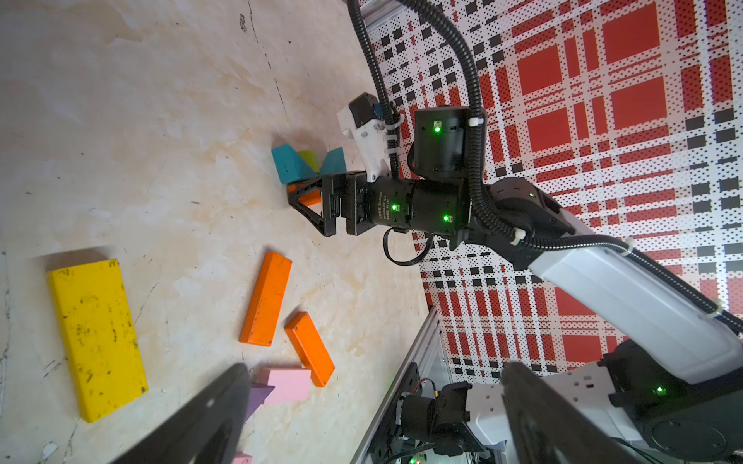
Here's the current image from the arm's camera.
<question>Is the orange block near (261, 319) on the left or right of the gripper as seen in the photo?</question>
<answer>left</answer>
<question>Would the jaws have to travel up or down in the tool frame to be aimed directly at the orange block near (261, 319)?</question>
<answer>down</answer>
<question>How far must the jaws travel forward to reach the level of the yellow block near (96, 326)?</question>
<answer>5.7 centimeters</answer>
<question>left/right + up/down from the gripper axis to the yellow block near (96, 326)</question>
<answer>17.3 centimeters left / 3.5 centimeters down</answer>
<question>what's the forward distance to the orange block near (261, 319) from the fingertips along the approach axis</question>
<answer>13.3 centimeters</answer>
